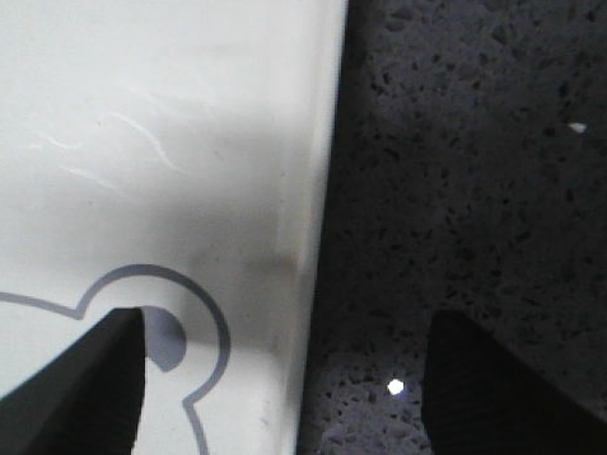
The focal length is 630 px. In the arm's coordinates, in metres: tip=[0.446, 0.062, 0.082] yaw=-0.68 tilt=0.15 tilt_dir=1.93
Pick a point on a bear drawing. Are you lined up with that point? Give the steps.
Bear drawing: at (200, 333)
Going straight down, the gripper lands at: (286, 351)
Error right in the image ≈ -0.021 m
Error up in the image ≈ -0.006 m (measured parallel to the ground, though from here the point appears above the landing spot)
Image right, in the arm's axes = (cos(yaw), sin(yaw)) = (cos(-0.68), sin(-0.68)) = (0.778, -0.629)
Image up, in the arm's axes = (-sin(yaw), cos(yaw)) = (0.629, 0.778)
Move = error right × image right + error up × image up = -0.021 × (0.778, -0.629) + (-0.006) × (0.629, 0.778) = (-0.020, 0.009) m
Target = tip + move = (0.446, 0.062) + (-0.020, 0.009) = (0.426, 0.071) m
Length of the move = √((-0.020)² + 0.009²) = 0.022 m
Lined up (within 0.02 m)? 0.022 ≥ 0.02, so no
